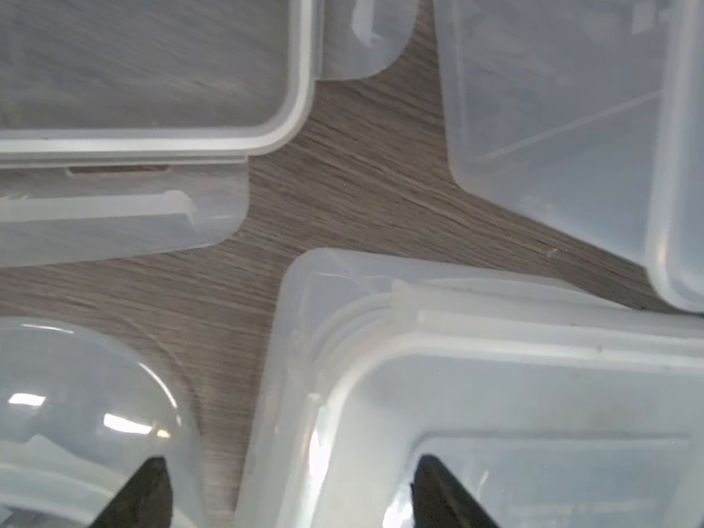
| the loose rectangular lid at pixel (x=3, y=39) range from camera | 4 in |
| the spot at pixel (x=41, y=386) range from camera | 6 in |
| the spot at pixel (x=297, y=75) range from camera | 5 in |
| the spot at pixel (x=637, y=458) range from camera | 6 in |
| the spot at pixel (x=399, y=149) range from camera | 7 in |
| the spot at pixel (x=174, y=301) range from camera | 6 in |
